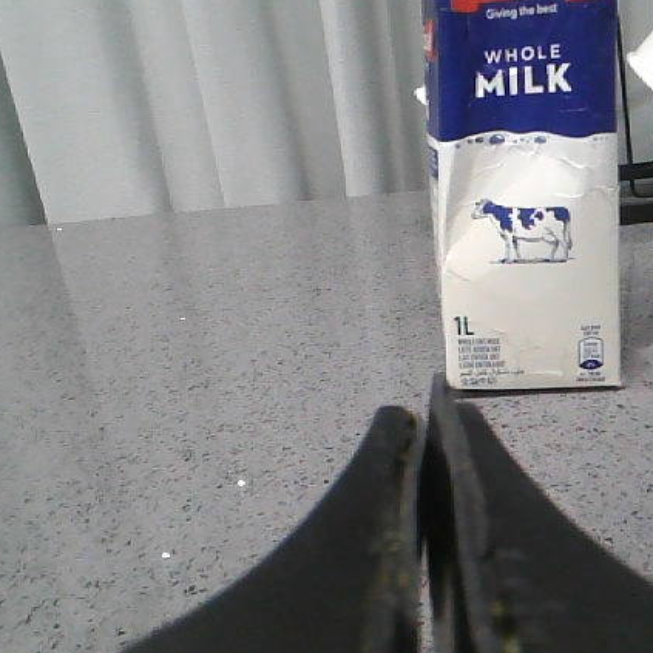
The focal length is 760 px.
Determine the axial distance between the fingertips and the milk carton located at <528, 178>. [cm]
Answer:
~19.5 cm.
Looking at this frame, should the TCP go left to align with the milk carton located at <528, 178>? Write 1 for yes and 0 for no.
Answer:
0
